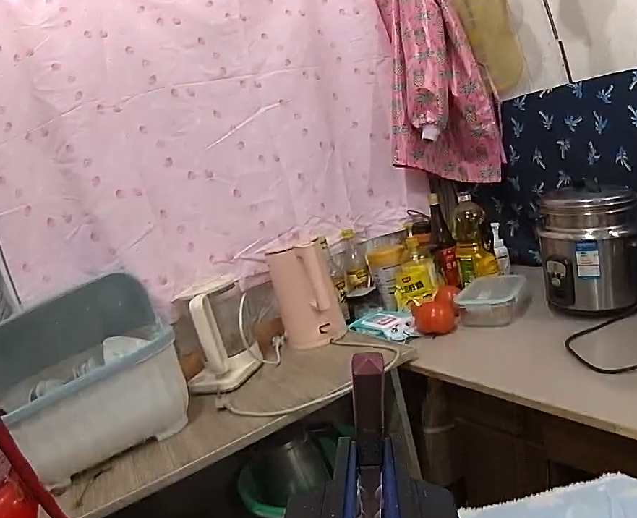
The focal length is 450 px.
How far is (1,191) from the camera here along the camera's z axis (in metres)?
0.813

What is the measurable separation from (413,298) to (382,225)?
0.317 metres

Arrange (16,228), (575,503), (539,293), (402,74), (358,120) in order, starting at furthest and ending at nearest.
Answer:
1. (358,120)
2. (402,74)
3. (539,293)
4. (16,228)
5. (575,503)

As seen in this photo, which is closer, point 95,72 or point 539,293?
point 95,72

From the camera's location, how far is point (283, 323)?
1.147m

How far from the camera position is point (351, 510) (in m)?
0.080

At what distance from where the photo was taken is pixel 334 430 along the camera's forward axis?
936mm

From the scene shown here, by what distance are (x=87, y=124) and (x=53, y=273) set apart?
0.337 metres

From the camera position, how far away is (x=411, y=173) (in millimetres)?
1325

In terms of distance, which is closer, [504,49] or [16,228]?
[16,228]

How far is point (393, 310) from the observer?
114.5 centimetres

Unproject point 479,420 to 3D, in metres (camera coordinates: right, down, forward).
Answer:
(0.359, 0.357, 0.913)

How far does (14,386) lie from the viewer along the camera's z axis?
2.503ft

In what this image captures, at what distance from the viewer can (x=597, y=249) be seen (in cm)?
76.0

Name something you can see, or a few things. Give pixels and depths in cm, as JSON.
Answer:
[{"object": "dark maroon chopstick", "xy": [368, 384], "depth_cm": 10.4}]

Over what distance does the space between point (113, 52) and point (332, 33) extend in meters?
0.635

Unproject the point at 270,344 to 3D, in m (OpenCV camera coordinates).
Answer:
(-0.124, 0.212, 1.121)

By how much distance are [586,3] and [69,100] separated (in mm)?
1295
